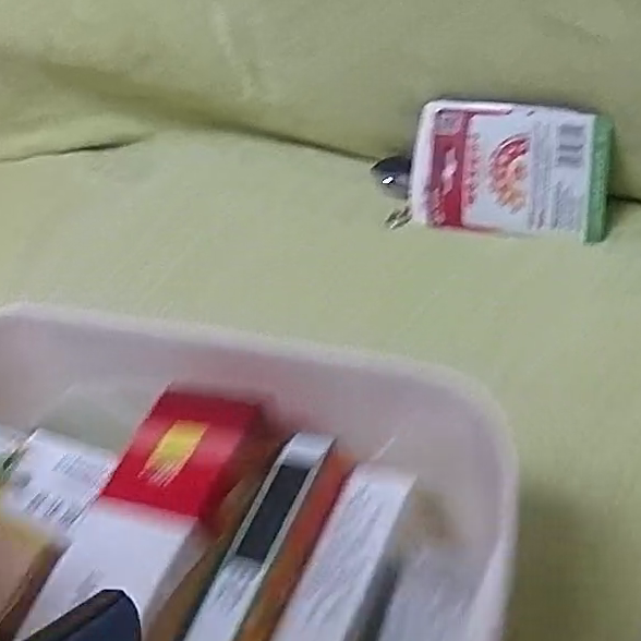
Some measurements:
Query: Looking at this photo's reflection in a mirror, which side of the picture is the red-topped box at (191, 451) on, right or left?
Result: right
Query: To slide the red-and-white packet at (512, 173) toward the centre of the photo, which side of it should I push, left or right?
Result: right
